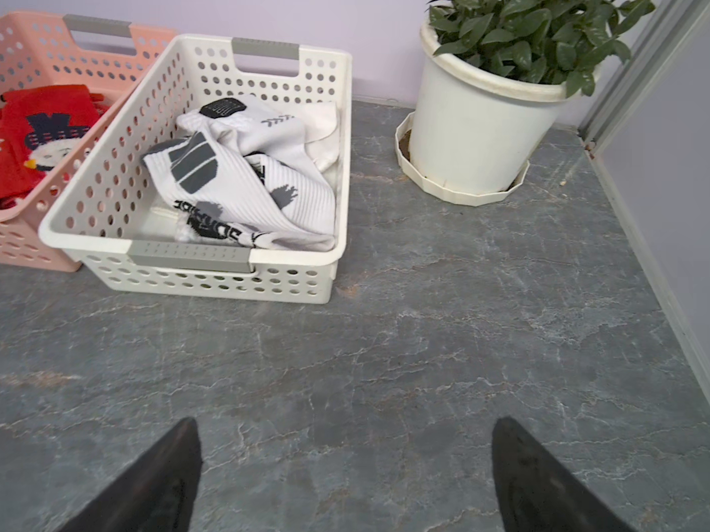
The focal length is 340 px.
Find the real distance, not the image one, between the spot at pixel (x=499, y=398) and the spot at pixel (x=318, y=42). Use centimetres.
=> Approximately 45.7 cm.
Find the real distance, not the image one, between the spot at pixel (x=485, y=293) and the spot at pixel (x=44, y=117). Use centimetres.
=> Approximately 47.6 cm.
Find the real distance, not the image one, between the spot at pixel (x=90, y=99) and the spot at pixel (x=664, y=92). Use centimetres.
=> Approximately 68.2 cm.
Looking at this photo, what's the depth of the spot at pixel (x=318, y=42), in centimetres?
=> 45.3 cm from the camera.
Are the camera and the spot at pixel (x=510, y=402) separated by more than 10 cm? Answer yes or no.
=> Yes.
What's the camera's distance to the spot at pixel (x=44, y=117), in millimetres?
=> 326 mm, roughly.
